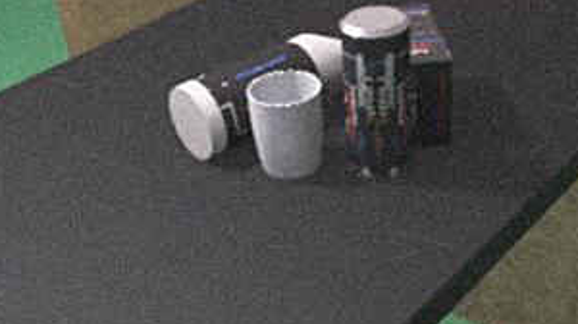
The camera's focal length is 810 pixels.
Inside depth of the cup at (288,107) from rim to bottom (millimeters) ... 67 mm
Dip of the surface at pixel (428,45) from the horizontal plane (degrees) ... 0°
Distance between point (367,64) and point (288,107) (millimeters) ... 73 mm
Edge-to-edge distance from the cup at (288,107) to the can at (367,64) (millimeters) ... 20 mm
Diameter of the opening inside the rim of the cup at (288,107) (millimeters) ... 58 mm
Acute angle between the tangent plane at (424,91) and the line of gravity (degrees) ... 0°
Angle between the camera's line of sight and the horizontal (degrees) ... 33°
